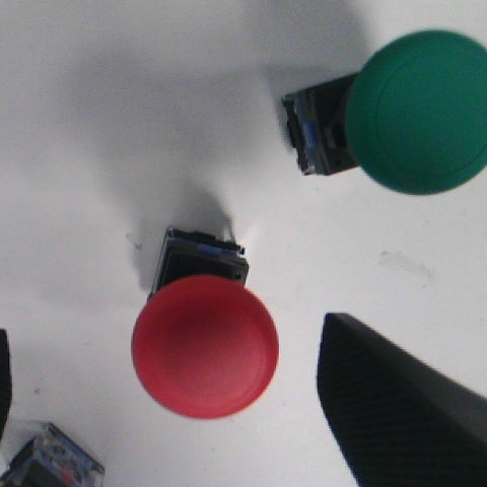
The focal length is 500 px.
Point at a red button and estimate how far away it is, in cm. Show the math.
Location: (205, 342)
Edge pixels: (153, 296), (255, 398)
Apparent span = sqrt((255 - 153)^2 + (398 - 296)^2) = 144 px
True span: about 3.9 cm
Distance from the camera = focal length * true span / apparent span = 500 * 3.9 / 144 = 13.5 cm
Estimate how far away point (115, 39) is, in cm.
19.5
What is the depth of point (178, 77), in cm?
19.8
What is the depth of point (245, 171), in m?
0.204
